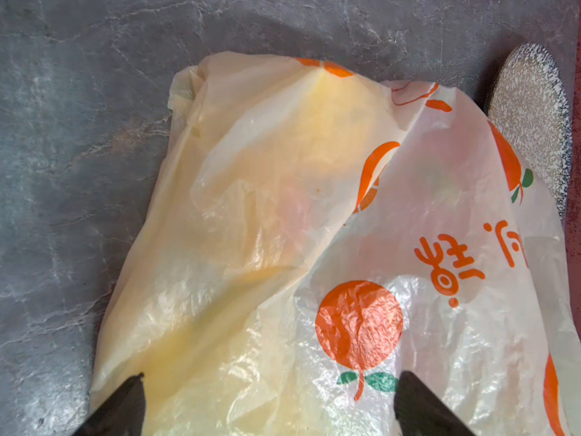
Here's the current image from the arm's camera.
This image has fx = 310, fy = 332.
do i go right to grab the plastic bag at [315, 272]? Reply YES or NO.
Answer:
YES
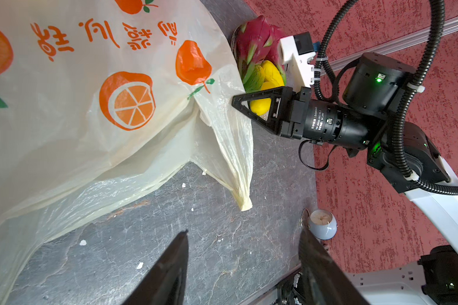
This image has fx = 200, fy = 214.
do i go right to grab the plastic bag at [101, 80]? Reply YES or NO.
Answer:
NO
